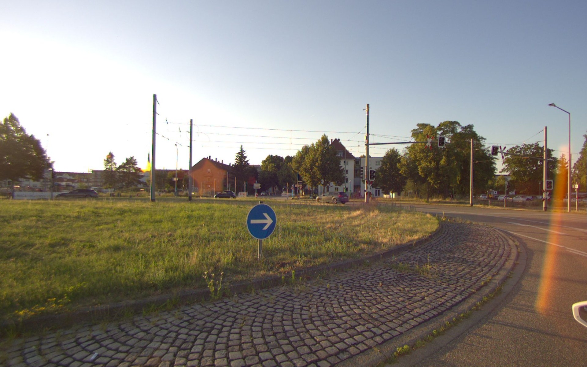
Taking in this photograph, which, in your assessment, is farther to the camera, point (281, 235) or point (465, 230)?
point (465, 230)

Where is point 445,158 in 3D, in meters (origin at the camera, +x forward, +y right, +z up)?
(45.17, 22.55, 3.87)

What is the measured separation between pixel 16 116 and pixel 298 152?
5467 centimetres

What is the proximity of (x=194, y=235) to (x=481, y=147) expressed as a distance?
66467mm

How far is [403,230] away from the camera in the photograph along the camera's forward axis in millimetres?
9232

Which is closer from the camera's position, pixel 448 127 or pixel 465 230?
pixel 465 230

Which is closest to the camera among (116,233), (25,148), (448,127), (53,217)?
(116,233)

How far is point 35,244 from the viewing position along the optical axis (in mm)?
5745

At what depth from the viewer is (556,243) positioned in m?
8.80

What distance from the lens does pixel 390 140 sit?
2696 cm

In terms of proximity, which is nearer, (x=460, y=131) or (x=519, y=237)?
(x=519, y=237)

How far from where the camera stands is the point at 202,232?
7216 mm

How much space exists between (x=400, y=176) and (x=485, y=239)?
173 ft

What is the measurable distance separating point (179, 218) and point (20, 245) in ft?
13.9

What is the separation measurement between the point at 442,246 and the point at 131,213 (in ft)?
34.9

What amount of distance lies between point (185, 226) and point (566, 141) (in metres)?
37.8

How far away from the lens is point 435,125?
50022 millimetres

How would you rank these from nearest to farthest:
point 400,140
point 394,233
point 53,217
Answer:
1. point 394,233
2. point 53,217
3. point 400,140

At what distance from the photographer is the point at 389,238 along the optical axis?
304 inches

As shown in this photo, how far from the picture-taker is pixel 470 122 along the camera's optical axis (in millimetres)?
51586

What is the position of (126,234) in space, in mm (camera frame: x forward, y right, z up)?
(6478, -3647, -1014)

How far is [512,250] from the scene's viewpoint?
285 inches

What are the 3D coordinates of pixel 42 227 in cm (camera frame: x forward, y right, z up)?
(806, -677, -107)
